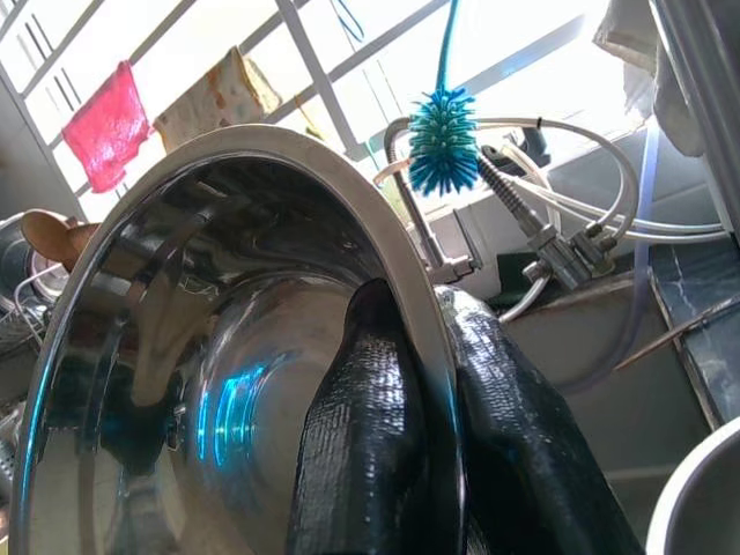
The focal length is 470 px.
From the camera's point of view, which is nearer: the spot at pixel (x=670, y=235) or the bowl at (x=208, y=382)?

The bowl at (x=208, y=382).

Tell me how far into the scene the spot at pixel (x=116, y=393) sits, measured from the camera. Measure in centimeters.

15.5 cm.

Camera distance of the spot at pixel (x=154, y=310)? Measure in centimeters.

15.6 cm.

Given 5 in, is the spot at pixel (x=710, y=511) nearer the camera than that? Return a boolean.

False

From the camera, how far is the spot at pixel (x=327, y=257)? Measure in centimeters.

13.7 cm.

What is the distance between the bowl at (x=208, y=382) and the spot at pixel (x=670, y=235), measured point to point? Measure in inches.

17.0 in.

